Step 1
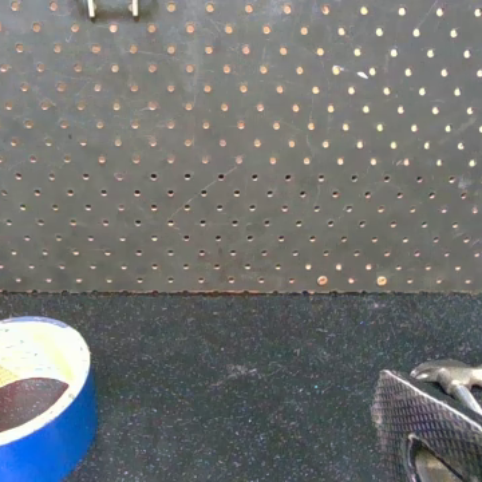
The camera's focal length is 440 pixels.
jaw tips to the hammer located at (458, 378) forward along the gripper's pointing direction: 129 mm.
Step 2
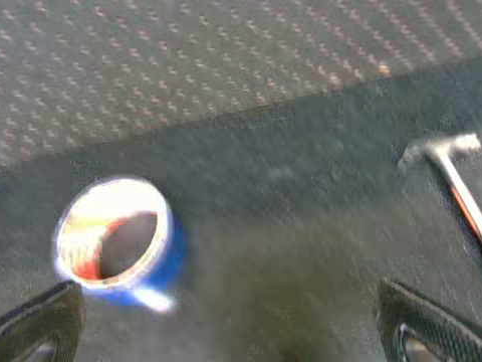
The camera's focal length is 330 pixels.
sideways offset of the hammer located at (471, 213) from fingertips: 183 mm right.
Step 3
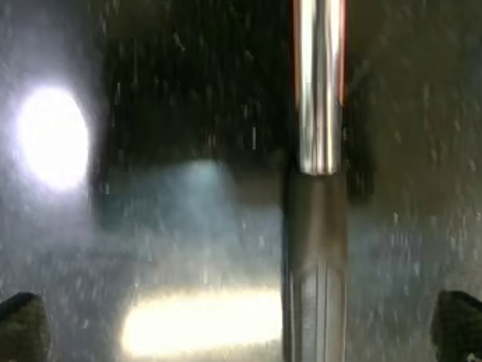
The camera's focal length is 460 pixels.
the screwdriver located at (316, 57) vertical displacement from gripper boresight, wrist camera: 45 mm up.
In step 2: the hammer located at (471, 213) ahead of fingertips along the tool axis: 140 mm.
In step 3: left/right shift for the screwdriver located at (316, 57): 16 mm right.
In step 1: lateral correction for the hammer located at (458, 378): Right.
